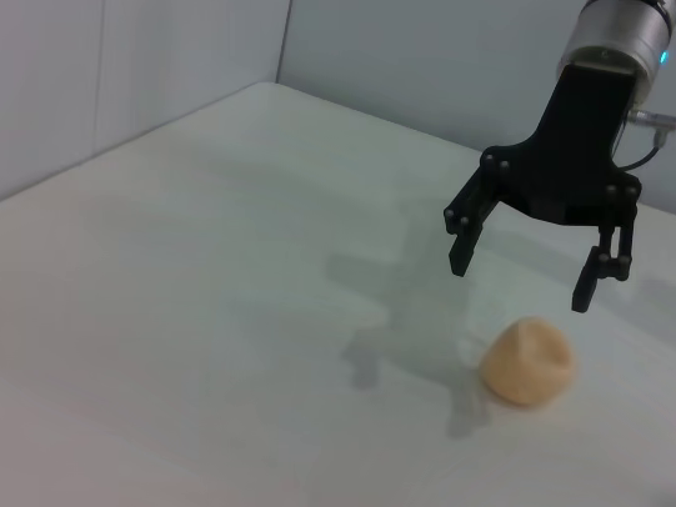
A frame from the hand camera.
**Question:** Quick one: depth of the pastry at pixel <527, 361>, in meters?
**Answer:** 0.483 m

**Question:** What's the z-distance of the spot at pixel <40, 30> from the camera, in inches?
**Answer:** 21.9 in

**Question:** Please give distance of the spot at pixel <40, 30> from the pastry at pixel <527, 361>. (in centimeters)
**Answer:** 41.0 cm

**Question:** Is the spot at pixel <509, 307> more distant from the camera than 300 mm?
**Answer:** yes

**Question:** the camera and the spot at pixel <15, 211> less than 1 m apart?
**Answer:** yes

